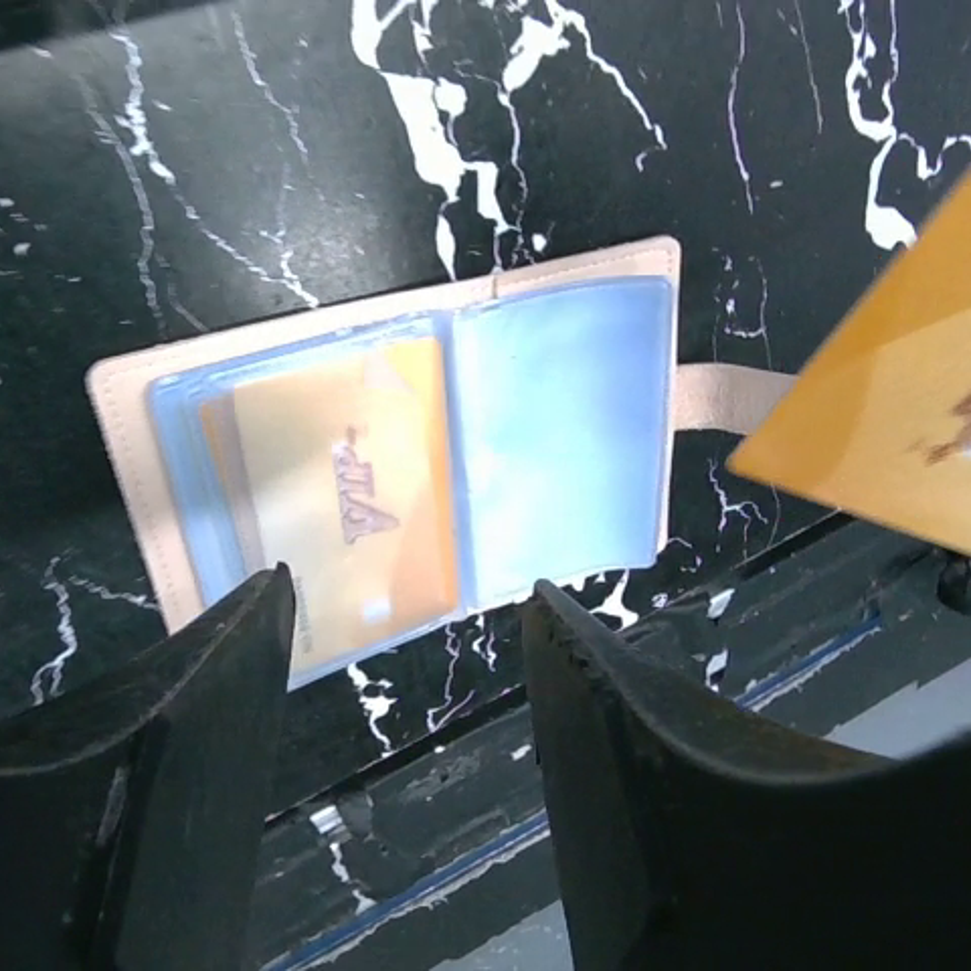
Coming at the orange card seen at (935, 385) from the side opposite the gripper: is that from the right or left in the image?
right
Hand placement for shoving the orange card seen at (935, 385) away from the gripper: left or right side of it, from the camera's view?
left
